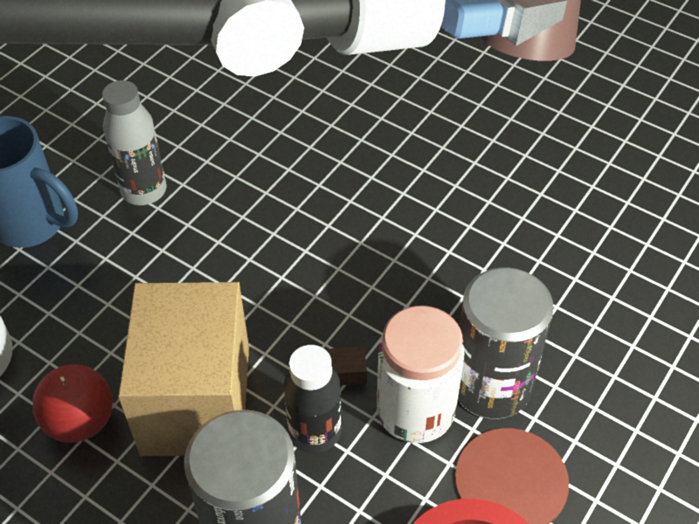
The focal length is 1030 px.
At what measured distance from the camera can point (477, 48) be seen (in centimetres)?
110.2

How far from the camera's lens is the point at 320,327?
884 millimetres

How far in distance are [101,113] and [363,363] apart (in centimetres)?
40.7

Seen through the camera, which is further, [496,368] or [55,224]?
[55,224]

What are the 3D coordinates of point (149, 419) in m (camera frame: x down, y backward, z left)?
(0.117, -0.764, 0.148)

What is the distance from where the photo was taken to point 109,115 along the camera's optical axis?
894 mm

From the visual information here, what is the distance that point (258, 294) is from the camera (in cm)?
90.6

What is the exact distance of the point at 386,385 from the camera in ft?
2.52

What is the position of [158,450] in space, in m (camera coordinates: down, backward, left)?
(0.147, -0.803, 0.149)

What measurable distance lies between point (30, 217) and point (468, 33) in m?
0.43

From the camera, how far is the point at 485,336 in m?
0.74

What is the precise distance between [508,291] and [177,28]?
11.82 inches

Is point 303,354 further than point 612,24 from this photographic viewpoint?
No

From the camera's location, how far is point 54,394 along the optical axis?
2.567 feet

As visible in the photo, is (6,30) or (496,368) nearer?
(6,30)

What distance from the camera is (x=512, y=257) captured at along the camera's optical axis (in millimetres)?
930

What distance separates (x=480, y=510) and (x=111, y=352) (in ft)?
1.12

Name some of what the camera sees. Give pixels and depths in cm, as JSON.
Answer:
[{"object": "box", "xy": [182, 361], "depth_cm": 75.3}, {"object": "can", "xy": [502, 341], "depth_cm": 73.6}]
